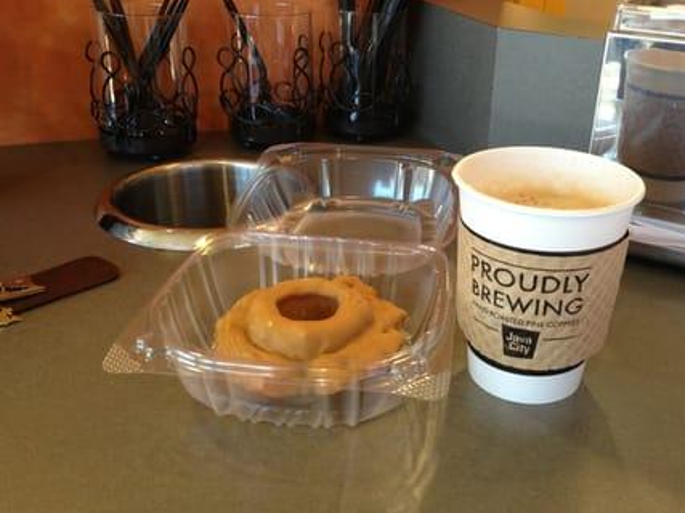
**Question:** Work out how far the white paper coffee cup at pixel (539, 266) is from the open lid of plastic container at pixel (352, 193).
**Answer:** The distance is about 0.299m.

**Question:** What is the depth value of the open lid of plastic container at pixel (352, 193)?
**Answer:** Maybe 0.819m.

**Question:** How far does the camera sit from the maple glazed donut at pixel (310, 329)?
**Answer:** 0.563m.

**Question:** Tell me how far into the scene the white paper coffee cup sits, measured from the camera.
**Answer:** Somewhere near 0.543m.

